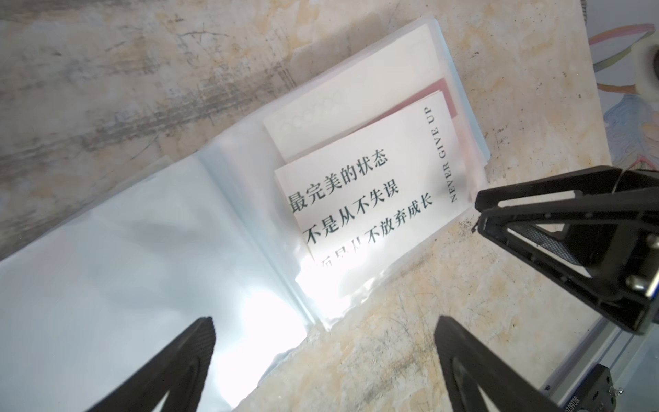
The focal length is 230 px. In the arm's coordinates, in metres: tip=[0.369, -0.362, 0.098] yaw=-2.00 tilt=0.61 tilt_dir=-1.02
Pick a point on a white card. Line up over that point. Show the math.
White card: pixel (367, 192)
Spot straight below the gripper: (294, 287)
Error right in the image ≈ 0.049 m
Error up in the image ≈ 0.057 m
Image right, in the arm's axes = (cos(yaw), sin(yaw)) = (cos(-2.00), sin(-2.00)) = (-0.416, -0.909)
Image up, in the arm's axes = (-sin(yaw), cos(yaw)) = (0.909, -0.416)
Move = error right · image right + error up · image up = 0.049 · (-0.416, -0.909) + 0.057 · (0.909, -0.416) = (0.031, -0.068) m
New position = tip + move = (0.369, -0.362) + (0.031, -0.068) = (0.400, -0.430) m
Distance to move = √(0.031² + (-0.068)²) = 0.075 m
Already lined up (within 0.02 m)? 0.075 ≥ 0.02, so no
